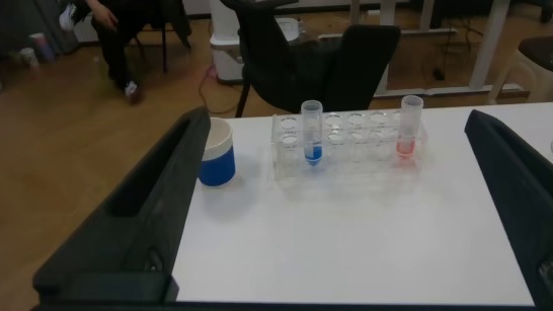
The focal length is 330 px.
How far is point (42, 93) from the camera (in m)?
2.196
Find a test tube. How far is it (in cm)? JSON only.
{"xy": [412, 101], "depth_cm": 47.9}
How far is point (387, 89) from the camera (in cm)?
207.9
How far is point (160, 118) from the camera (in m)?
1.917
